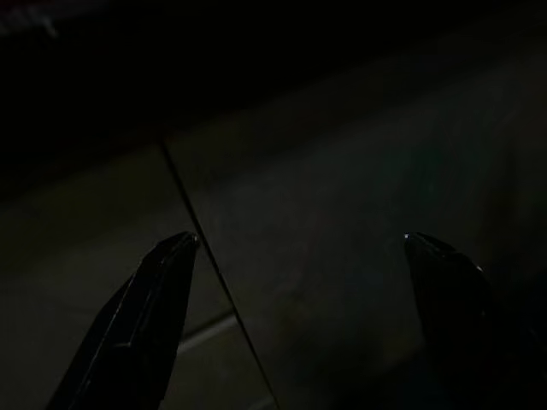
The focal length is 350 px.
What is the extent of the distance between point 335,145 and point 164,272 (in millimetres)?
198

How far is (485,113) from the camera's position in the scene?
32.8 cm

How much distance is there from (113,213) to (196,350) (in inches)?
7.67

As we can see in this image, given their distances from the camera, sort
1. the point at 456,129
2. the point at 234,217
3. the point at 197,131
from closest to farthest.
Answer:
the point at 197,131, the point at 234,217, the point at 456,129

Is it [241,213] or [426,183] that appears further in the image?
[426,183]

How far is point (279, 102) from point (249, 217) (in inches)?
3.54

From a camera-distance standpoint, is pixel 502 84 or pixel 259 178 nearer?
pixel 259 178

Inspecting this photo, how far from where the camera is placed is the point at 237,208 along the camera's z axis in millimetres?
251

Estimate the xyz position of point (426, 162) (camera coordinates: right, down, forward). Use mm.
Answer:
(143, -36, 330)

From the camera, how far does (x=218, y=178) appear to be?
0.742 feet

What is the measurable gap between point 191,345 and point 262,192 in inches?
6.94

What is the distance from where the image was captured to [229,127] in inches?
8.16

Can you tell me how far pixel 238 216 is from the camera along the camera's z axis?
25.7 centimetres

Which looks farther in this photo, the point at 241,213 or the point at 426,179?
the point at 426,179

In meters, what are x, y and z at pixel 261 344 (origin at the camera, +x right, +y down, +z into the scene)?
(-0.015, 0.162, 0.390)

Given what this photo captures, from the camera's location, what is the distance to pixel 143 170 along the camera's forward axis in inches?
7.76

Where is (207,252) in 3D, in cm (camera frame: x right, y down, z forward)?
(-5.1, 3.9, 26.3)

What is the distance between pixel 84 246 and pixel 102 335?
0.16 meters

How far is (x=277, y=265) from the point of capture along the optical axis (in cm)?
31.6

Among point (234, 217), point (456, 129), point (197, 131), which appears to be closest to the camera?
point (197, 131)

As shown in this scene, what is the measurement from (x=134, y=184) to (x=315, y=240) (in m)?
0.17

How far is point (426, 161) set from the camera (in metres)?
0.33

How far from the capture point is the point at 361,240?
14.07 inches
